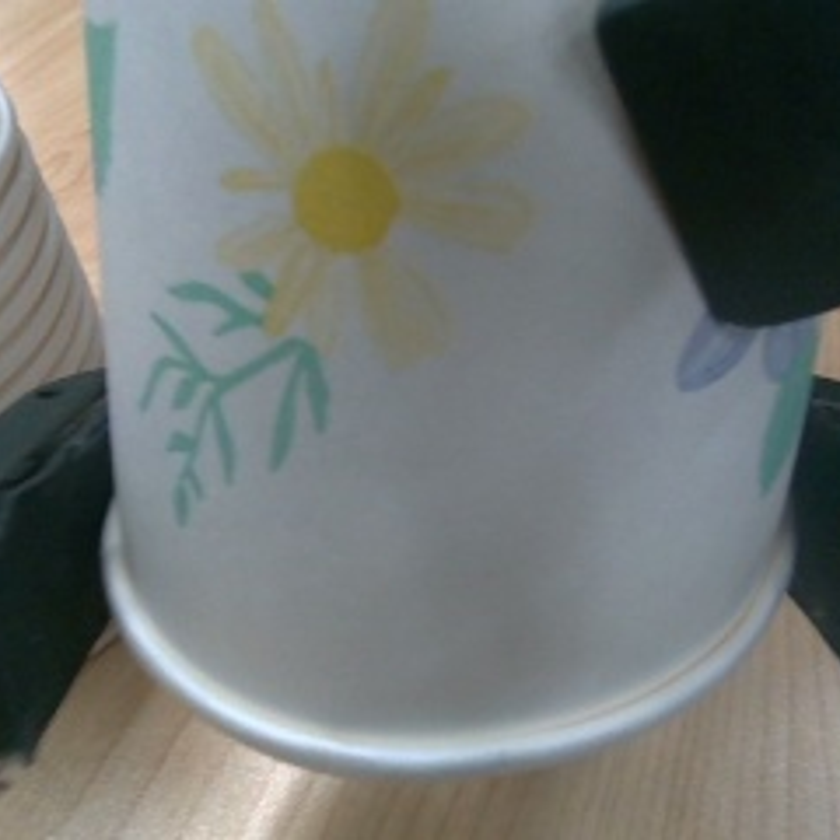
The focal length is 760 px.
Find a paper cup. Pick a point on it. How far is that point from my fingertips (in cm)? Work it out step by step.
Where the fingertips would meet: pixel (470, 434), depth ≈ 11.2 cm
Paper cup: pixel (456, 435), depth ≈ 5.9 cm
Forward = object depth - fingertip depth = 5.9 - 11.2 = -5.3 cm
Right of the fingertips ≈ -0.6 cm
Down from the fingertips ≈ -0.1 cm
Total distance = sqrt(forward^2 + right^2 + down^2) = sqrt((-5.3)^2 + (-0.6)^2 + (-0.1)^2) = 5.3 cm
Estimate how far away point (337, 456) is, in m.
0.061
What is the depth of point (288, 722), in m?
0.072
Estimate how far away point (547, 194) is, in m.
0.053
